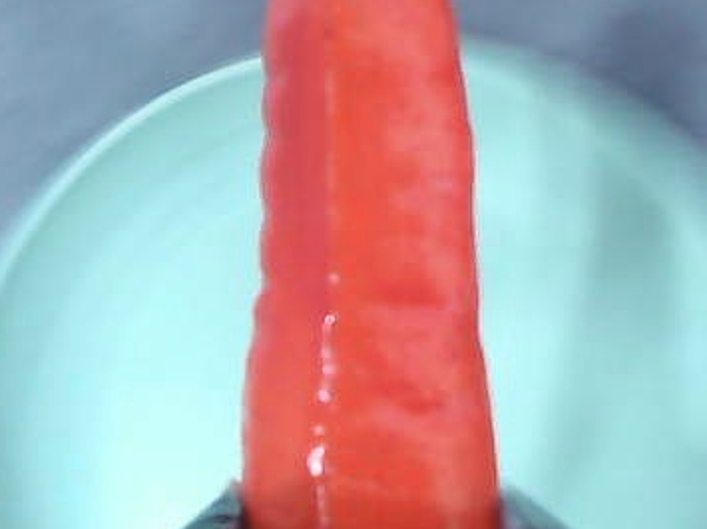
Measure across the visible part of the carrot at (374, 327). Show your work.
Real size ≈ 3.0 cm
Edge pixels: (255, 327), (476, 327)
Apparent size = 476 - 255 = 221 px
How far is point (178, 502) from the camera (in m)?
0.230
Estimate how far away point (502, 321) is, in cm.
22.2
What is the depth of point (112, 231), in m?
0.251
